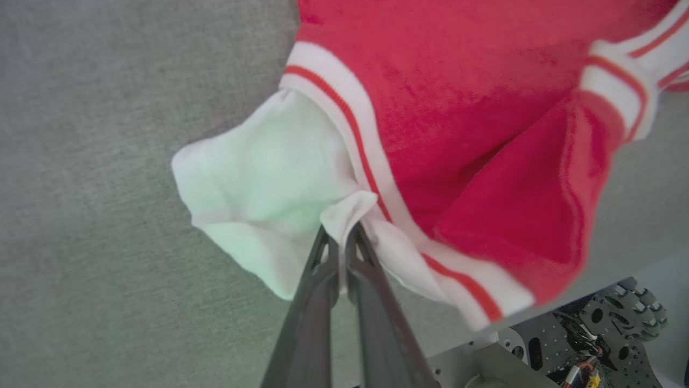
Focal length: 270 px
- How far back from the lens is the spot at (199, 366)? Use cm.
- 13.6 cm
- How much distance separates the camera from the spot at (413, 41)? Use cm.
- 12.3 cm
- Tell me the distance from the viewpoint to the spot at (505, 45). Use cm.
- 13.2 cm
- what's the real distance the spot at (413, 41) to the spot at (254, 75)
Use cm.
- 7.6 cm
- Give an estimate of the distance between the spot at (221, 254) and the spot at (199, 366). Use cm.
- 6.3 cm
- Is the camera closer to the spot at (551, 322) than to the spot at (254, 75)? (Y/N)
- N
- How far away does the spot at (221, 254) sit from the point where this was shot? Use cm.
- 12.7 cm
- What's the distance between the spot at (505, 45) and the spot at (551, 322)? Use cm.
- 54.9 cm
